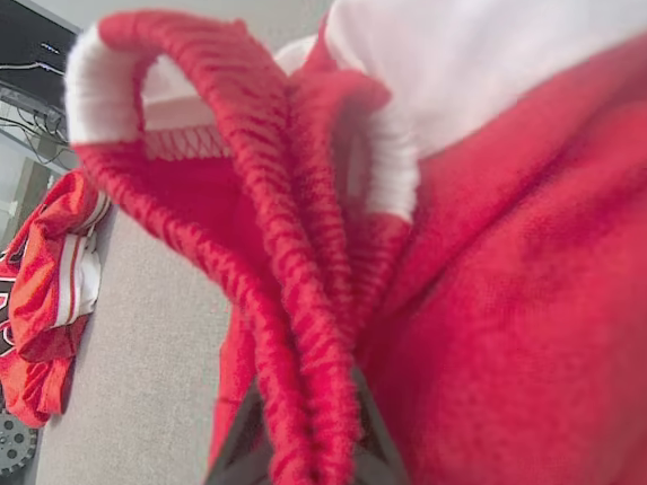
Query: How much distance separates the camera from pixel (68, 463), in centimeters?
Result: I'd say 39.7 centimeters.
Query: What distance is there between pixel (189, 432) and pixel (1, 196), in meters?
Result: Straight line: 2.188 meters.
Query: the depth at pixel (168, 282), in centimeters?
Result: The camera is 34.3 centimeters from pixel (168, 282).
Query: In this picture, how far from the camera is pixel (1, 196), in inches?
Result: Maybe 82.6 inches.
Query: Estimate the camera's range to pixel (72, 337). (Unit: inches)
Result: About 18.0 inches from the camera.
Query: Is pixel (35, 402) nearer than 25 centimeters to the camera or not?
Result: no
